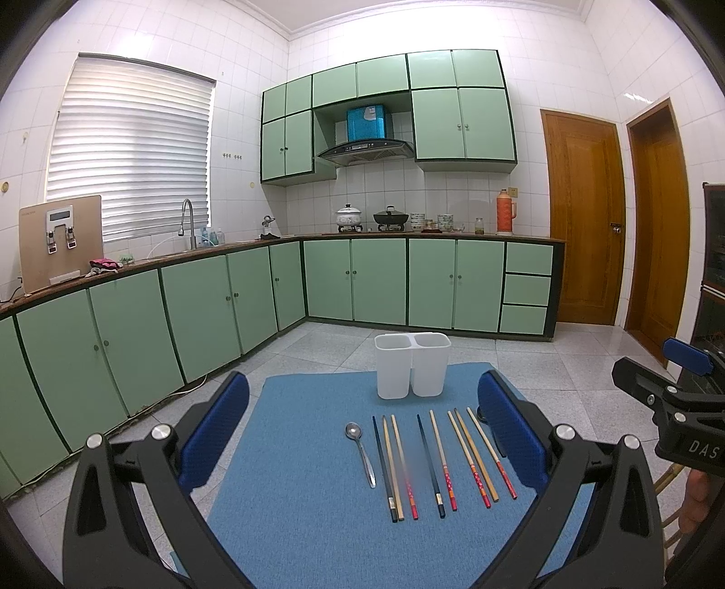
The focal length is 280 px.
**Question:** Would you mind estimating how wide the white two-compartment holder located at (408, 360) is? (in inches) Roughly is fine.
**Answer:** 6 inches.

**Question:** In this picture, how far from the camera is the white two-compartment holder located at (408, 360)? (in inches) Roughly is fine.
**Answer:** 21 inches.

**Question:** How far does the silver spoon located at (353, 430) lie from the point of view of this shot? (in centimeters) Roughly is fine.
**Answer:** 45 centimeters.

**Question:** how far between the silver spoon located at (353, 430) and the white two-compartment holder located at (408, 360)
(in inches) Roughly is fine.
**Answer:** 7 inches.

